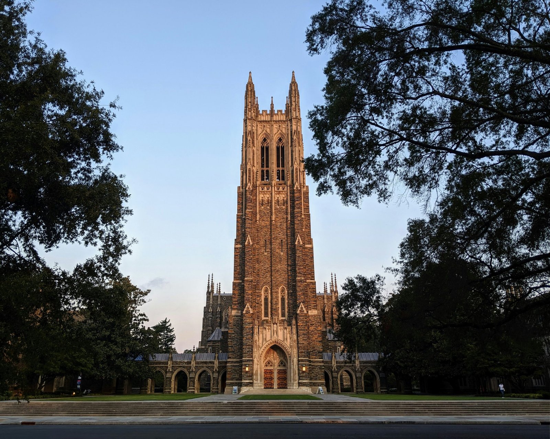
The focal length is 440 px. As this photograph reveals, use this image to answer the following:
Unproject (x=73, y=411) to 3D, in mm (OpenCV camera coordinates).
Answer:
(-10032, 9544, 21781)

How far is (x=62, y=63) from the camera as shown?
13.1 meters

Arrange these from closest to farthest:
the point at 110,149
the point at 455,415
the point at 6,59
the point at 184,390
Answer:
the point at 6,59
the point at 110,149
the point at 455,415
the point at 184,390

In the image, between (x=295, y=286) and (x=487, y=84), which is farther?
(x=295, y=286)

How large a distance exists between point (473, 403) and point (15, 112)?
22.4 m

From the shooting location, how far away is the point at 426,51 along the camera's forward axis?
861 cm

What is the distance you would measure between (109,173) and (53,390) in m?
37.1

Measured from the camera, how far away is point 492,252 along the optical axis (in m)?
11.2

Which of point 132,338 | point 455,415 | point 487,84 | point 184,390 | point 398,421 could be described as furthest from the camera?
point 184,390

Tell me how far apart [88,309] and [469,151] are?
1190 cm

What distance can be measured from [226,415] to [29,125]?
1558cm

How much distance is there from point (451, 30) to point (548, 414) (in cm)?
1816

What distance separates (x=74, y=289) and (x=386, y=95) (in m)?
10.2

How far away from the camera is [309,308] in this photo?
133 ft

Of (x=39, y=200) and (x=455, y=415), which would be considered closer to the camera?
(x=39, y=200)

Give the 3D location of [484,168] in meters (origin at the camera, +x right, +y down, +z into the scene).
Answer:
(4.69, -1.15, 9.80)

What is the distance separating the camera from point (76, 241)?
13.5m

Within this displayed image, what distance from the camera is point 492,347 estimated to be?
29375 mm

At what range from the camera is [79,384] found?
36469 mm

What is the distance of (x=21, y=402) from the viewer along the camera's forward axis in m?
24.3

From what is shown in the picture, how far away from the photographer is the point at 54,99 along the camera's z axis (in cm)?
1240

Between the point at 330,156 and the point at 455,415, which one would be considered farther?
the point at 455,415

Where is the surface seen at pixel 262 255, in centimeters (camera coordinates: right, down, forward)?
(-126, 356, 4272)
